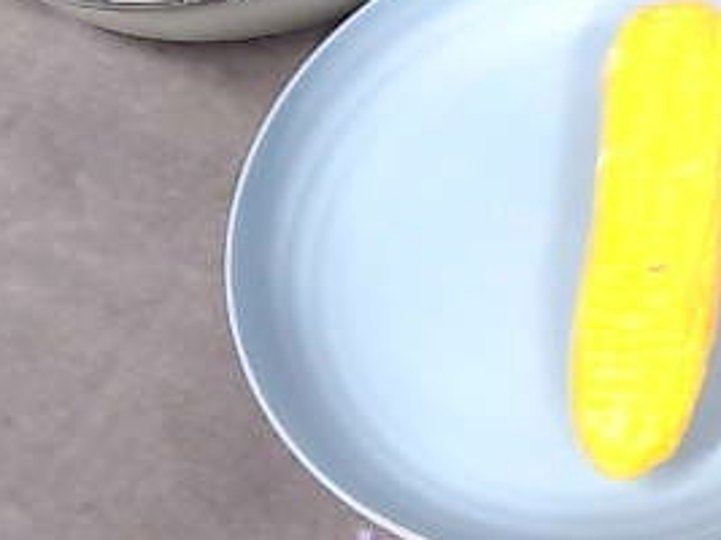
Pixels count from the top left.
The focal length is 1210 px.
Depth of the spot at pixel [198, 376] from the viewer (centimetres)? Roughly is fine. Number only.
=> 36
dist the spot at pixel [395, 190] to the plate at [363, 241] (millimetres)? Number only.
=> 19
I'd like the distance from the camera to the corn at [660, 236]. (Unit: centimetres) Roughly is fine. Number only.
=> 30
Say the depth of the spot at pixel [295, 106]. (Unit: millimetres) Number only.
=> 377
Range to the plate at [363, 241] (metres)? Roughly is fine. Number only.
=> 0.36
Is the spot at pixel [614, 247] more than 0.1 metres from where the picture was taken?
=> yep
